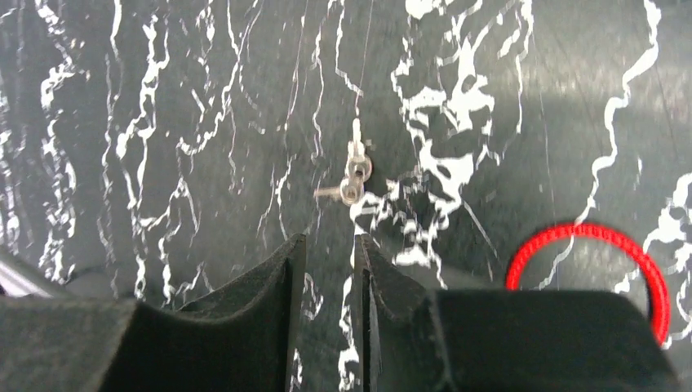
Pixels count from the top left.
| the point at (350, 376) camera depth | 23.2 centimeters. |
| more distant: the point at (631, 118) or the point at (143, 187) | The point at (143, 187). |
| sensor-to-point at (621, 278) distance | 15.4 centimeters. |
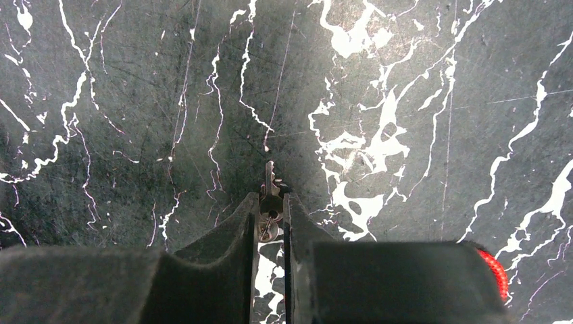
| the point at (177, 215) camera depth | 15.7 centimeters. |
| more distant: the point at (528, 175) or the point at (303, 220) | The point at (528, 175). |
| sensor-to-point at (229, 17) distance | 12.0 centimeters. |
